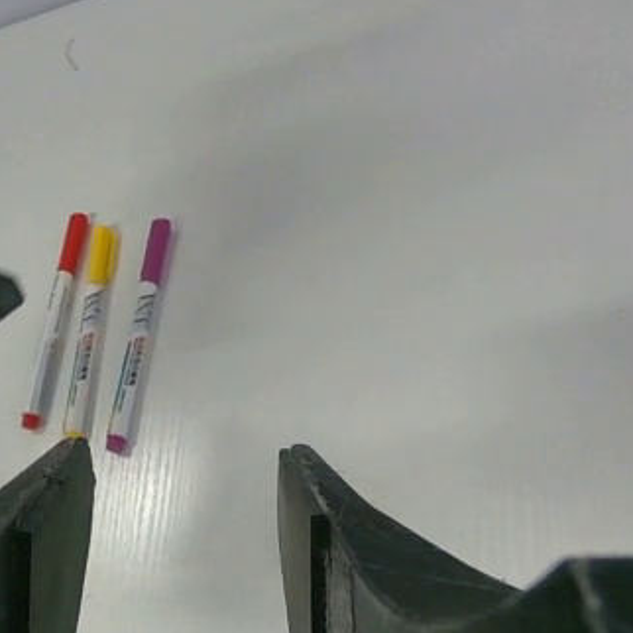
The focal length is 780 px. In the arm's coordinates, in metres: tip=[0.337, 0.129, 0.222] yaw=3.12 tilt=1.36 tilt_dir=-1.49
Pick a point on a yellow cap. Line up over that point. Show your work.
Yellow cap: at (103, 236)
Going straight down, the gripper lands at: (429, 605)
Error right in the image ≈ -0.170 m
Error up in the image ≈ 0.226 m
Image right, in the arm's axes = (cos(yaw), sin(yaw)) = (cos(3.12), sin(3.12)) = (-1.000, 0.022)
Image up, in the arm's axes = (-sin(yaw), cos(yaw)) = (-0.022, -1.000)
Move = error right × image right + error up × image up = -0.170 × (-1.000, 0.022) + 0.226 × (-0.022, -1.000) = (0.165, -0.230) m
New position = tip + move = (0.337, 0.129) + (0.165, -0.230) = (0.502, -0.101) m
Length of the move = √(0.165² + (-0.230)²) = 0.283 m
Lined up before the move (within 0.02 m)? 0.283 ≥ 0.02, so no
